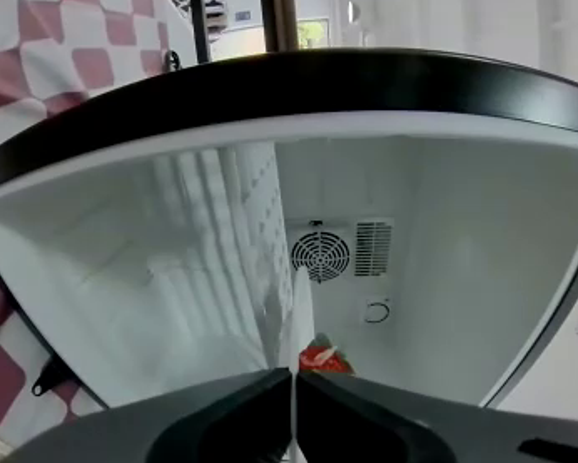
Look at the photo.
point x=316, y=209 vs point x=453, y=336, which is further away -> point x=316, y=209
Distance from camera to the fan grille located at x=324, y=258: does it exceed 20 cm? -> Yes
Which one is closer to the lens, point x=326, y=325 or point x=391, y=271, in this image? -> point x=391, y=271
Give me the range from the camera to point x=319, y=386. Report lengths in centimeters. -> 8.2
